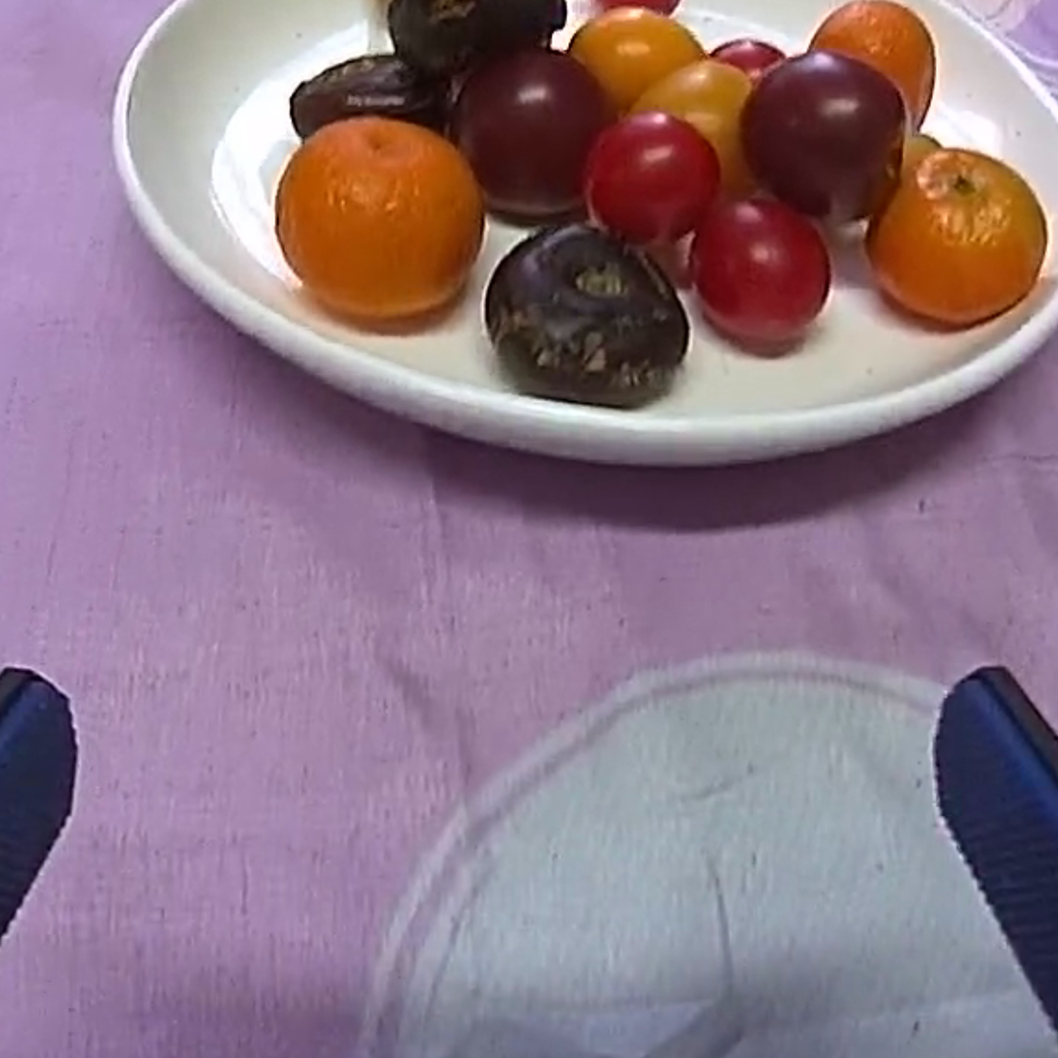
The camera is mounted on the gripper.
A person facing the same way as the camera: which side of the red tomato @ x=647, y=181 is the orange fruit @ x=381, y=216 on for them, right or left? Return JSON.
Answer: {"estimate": "left"}
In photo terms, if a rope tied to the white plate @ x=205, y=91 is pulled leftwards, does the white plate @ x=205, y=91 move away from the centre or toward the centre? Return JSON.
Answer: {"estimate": "away from the centre"}
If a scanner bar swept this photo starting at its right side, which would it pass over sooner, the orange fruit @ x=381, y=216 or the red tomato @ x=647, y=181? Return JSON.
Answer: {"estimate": "the red tomato"}
